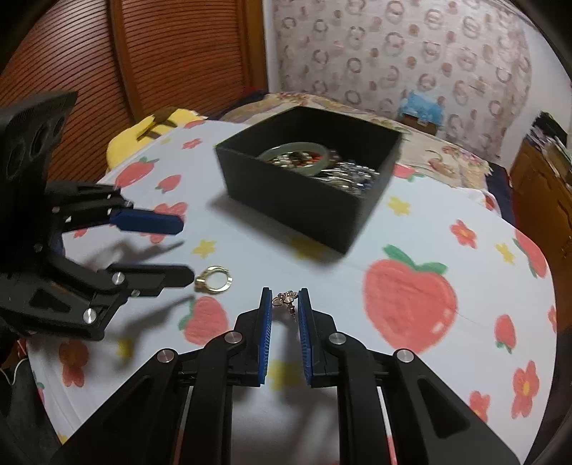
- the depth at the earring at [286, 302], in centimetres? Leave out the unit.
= 13.0
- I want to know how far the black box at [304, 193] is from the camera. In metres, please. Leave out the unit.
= 0.141
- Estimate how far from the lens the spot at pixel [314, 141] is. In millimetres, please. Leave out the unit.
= 241
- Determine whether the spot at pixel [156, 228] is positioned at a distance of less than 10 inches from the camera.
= Yes
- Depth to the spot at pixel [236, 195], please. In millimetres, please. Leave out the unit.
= 200
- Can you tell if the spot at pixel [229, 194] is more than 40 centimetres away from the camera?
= No
